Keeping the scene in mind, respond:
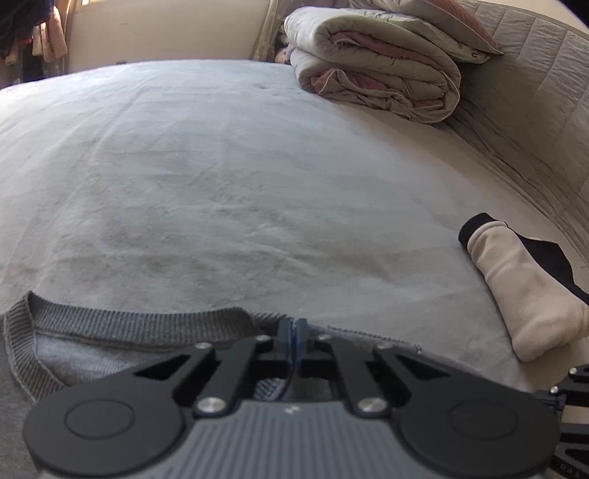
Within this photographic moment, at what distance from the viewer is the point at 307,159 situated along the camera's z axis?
0.345 metres

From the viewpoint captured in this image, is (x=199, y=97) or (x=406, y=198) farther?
(x=199, y=97)

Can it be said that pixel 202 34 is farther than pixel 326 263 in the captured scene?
Yes

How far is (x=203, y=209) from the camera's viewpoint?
238 mm

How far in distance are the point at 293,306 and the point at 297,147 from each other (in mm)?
259

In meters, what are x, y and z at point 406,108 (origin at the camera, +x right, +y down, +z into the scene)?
(0.340, -0.447, 0.670)

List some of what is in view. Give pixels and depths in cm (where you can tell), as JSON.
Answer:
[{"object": "ribbed collar", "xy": [147, 322], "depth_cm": 14.3}, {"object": "padded headboard", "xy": [534, 92]}, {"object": "sweater", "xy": [110, 332], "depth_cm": 13.2}, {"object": "folded duvet", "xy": [376, 74], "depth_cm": 61.8}]

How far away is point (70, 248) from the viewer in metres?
0.176

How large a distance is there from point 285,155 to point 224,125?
0.126 metres

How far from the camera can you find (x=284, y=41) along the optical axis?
1.426 meters

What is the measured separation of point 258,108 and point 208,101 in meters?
0.101

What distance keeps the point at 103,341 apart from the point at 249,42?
7.305ft

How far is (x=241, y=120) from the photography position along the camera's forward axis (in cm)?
40.6

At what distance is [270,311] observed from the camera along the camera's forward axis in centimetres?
18.2

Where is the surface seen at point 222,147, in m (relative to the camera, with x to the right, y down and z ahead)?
(-0.088, -0.145, 0.328)

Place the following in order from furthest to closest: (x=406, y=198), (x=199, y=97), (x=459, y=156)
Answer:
(x=459, y=156) → (x=199, y=97) → (x=406, y=198)

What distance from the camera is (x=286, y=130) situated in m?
0.405

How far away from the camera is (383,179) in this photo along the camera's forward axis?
35.3 cm
